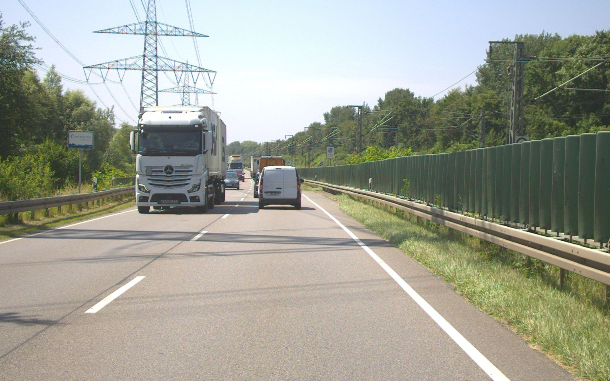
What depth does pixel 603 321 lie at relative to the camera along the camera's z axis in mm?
10250

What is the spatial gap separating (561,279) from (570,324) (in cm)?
342

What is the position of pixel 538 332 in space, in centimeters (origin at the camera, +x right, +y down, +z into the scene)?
(221, 136, 1023)

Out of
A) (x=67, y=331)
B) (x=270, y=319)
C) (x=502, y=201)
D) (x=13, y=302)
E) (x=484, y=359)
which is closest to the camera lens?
(x=484, y=359)

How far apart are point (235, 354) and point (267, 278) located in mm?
6676

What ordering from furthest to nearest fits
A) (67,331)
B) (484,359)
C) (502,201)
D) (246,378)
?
(502,201) → (67,331) → (484,359) → (246,378)

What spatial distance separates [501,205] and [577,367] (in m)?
10.0

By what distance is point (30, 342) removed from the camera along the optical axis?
31.3 feet

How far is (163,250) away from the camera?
801 inches

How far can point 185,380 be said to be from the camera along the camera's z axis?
25.9 ft

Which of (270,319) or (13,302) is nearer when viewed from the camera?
(270,319)

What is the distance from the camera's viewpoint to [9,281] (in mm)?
14793

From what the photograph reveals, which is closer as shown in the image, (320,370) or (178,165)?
(320,370)

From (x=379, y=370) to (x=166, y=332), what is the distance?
265 cm

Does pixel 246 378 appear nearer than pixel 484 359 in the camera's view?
Yes

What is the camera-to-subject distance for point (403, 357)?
903 cm

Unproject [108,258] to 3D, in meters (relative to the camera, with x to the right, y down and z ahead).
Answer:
(-3.30, 1.22, 18.47)

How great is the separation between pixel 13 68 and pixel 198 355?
6943 centimetres

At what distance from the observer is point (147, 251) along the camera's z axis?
2023 centimetres

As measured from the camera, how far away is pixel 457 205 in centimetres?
2362

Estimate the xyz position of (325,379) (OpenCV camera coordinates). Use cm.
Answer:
(17, 143, 810)

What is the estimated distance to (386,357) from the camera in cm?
899

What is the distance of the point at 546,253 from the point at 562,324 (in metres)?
3.16
